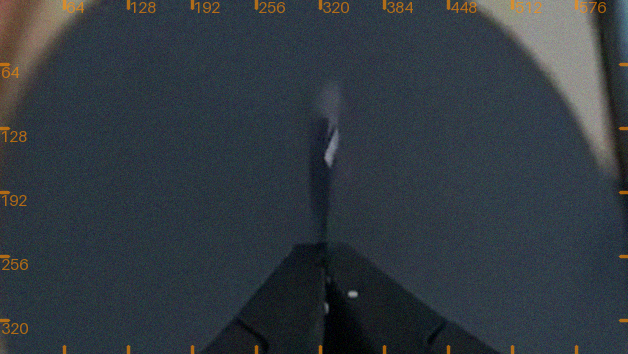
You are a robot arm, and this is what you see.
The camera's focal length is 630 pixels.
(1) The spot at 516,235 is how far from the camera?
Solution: 390mm
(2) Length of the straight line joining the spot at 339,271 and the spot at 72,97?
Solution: 262mm
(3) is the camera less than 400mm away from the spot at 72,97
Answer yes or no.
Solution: Yes
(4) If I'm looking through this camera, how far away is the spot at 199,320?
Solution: 301mm
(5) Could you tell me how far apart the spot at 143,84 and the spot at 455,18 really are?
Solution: 224mm
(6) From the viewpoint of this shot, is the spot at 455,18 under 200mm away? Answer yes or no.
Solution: No
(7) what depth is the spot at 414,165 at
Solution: 380mm
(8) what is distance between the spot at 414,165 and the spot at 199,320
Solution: 159mm
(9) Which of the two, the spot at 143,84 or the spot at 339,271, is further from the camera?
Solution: The spot at 143,84
